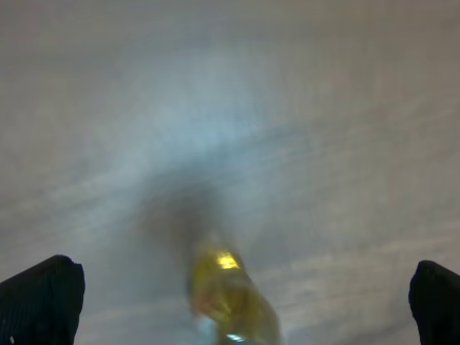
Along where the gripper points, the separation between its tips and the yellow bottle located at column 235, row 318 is 12.6 cm.
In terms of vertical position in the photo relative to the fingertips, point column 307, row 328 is further down.
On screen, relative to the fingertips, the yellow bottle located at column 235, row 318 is lower.
